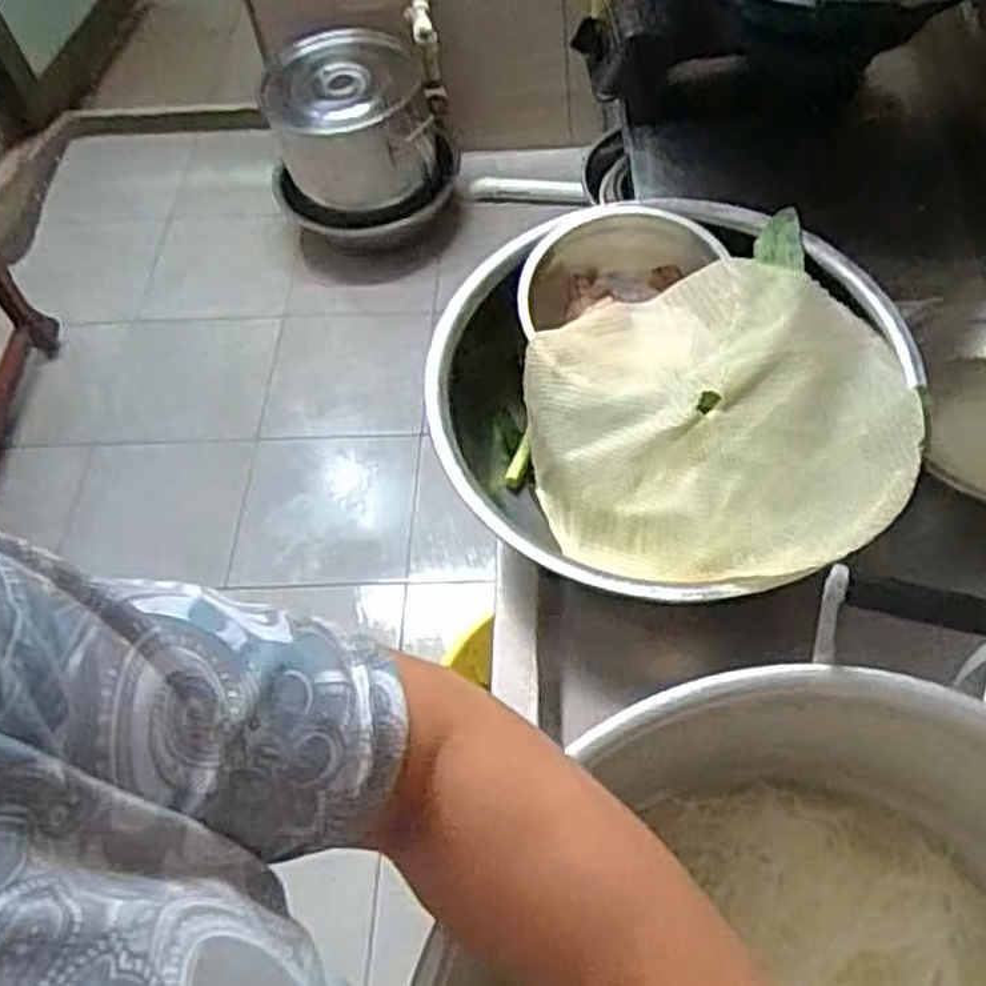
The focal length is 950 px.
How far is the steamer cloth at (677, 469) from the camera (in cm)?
67.5
